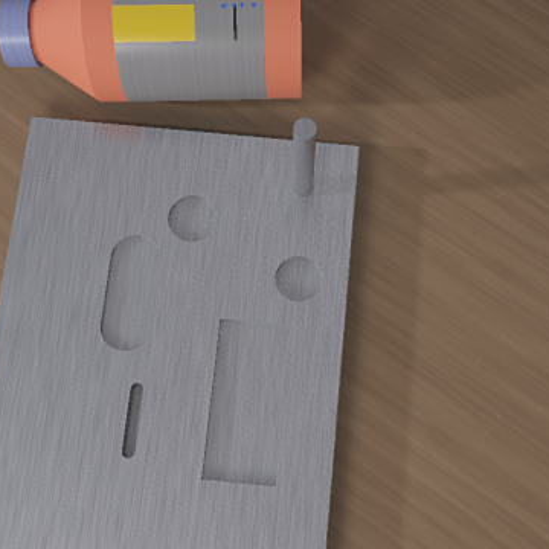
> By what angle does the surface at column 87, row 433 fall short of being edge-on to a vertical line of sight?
roughly 90°
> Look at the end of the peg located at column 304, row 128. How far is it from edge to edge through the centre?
roughly 9 mm
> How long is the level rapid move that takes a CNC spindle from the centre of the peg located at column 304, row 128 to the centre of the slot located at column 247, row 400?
roughly 97 mm
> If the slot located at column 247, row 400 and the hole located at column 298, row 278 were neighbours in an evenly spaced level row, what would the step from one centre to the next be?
roughly 57 mm
